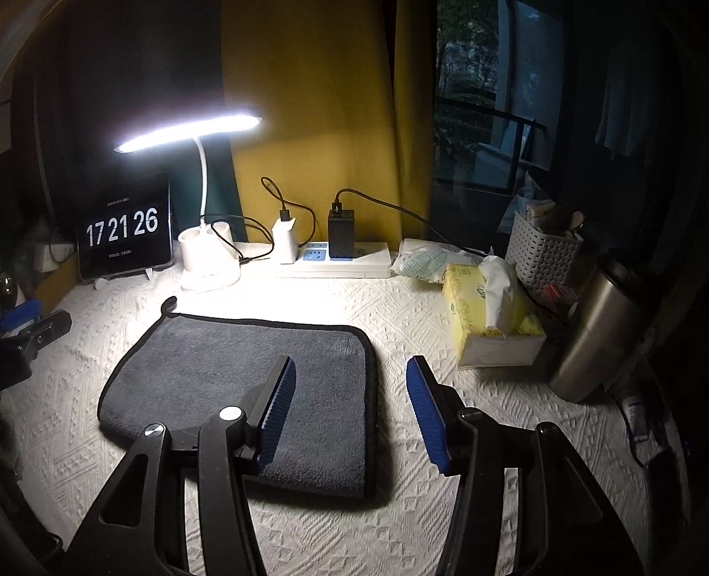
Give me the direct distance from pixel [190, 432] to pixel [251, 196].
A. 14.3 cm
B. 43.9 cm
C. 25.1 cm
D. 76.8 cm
B
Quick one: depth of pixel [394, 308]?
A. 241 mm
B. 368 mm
B
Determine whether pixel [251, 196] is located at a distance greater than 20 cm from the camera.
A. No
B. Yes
B
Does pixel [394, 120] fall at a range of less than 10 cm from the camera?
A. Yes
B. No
B
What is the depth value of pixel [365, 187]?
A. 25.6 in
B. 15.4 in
B
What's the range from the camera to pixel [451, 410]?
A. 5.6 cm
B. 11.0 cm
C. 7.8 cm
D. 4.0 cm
C
